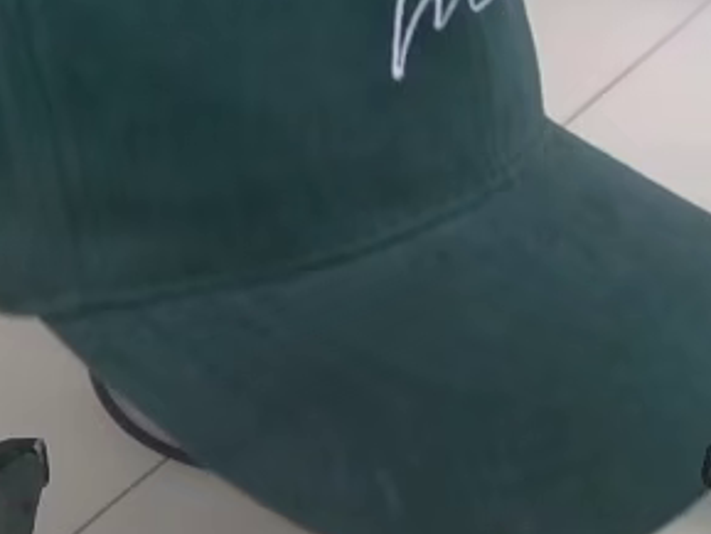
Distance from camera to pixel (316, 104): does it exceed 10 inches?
No.
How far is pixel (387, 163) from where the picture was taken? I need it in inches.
8.7 inches.
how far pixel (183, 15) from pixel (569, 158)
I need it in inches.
4.3 inches.
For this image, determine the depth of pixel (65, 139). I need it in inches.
7.8 inches.
